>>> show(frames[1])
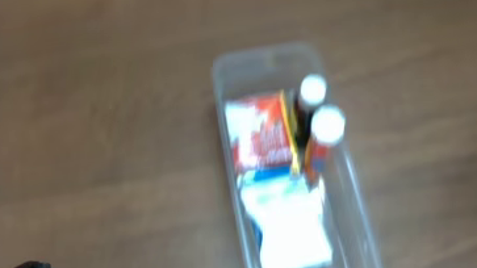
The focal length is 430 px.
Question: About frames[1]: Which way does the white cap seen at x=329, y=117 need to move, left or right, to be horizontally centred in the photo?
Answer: left

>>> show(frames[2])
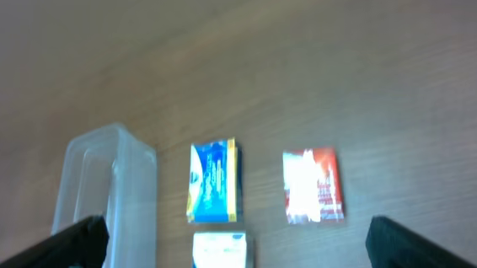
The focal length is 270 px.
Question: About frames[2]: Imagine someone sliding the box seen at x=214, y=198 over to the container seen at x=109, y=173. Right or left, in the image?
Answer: left

